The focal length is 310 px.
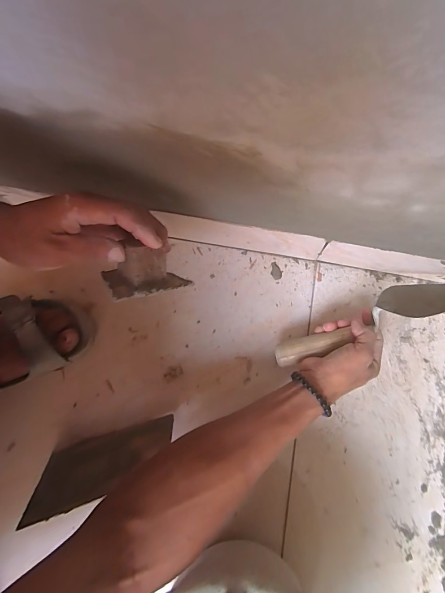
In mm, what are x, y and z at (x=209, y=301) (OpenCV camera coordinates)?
(-15, 1, 479)

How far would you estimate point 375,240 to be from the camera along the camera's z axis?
34.1 cm

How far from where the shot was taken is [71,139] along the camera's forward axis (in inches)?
10.77

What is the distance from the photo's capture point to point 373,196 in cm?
24.8

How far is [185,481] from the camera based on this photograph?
31.9 cm

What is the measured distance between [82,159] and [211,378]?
1.045ft

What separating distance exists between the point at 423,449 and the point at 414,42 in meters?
0.472

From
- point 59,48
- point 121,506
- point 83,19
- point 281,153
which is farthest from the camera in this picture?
point 121,506

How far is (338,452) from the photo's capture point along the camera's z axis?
0.426 meters

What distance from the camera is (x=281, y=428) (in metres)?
0.344

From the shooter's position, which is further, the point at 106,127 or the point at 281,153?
the point at 106,127

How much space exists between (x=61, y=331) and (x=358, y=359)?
1.302 feet

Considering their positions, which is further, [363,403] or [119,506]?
[363,403]

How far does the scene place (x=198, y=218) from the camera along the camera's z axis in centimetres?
39.9

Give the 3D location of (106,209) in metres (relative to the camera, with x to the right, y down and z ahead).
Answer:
(-0.092, -0.074, 0.260)

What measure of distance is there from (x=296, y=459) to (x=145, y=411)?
214 millimetres

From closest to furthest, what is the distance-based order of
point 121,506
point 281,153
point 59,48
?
point 59,48 < point 281,153 < point 121,506

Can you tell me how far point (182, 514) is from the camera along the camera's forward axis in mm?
305

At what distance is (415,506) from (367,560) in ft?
0.288

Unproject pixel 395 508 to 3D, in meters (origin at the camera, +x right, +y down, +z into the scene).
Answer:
(0.227, 0.266, 0.410)

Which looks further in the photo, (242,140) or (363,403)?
(363,403)

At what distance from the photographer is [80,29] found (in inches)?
6.17

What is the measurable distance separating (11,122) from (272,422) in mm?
373
